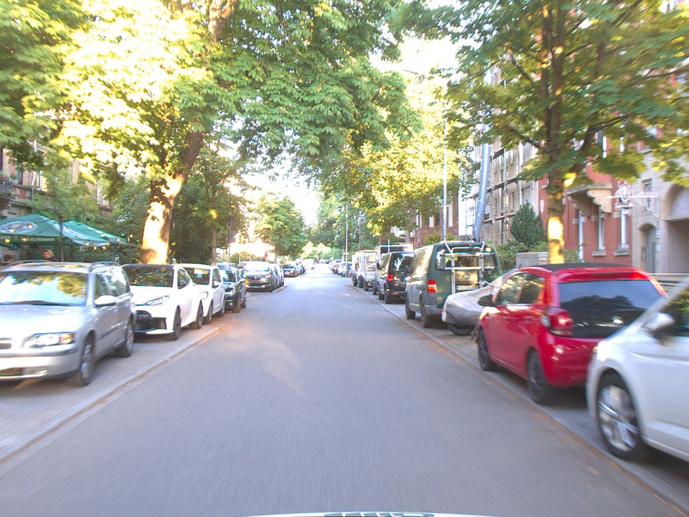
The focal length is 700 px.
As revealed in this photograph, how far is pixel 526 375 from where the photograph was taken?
8101mm

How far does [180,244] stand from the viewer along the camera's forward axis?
36.6 metres

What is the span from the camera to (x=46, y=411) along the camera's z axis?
7.08 m

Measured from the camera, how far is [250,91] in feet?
58.5

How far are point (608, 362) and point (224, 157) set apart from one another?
2870cm

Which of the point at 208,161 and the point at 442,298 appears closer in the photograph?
the point at 442,298

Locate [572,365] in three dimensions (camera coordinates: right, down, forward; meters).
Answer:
(2.34, 1.05, 7.16)

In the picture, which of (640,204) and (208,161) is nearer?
(640,204)

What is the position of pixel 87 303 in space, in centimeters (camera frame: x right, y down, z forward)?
(-329, 54, 887)

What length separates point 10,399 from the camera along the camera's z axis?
7626mm

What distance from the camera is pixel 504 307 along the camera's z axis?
906cm

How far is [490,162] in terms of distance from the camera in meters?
41.5

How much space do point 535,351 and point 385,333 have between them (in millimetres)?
7435

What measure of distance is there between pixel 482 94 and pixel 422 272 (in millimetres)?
4356

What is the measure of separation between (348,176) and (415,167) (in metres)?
4.36

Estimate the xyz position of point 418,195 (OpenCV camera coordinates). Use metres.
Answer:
(4.44, -3.56, 41.53)

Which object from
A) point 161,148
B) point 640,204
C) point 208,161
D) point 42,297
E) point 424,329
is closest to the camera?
point 42,297

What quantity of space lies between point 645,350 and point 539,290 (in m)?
2.69

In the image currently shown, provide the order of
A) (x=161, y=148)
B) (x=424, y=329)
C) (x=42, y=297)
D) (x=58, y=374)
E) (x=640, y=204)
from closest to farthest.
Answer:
1. (x=58, y=374)
2. (x=42, y=297)
3. (x=424, y=329)
4. (x=161, y=148)
5. (x=640, y=204)

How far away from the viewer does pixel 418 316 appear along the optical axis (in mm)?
20288

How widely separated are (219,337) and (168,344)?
1.59 meters

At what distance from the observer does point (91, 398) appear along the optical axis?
7732 mm

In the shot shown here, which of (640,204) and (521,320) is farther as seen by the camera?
(640,204)
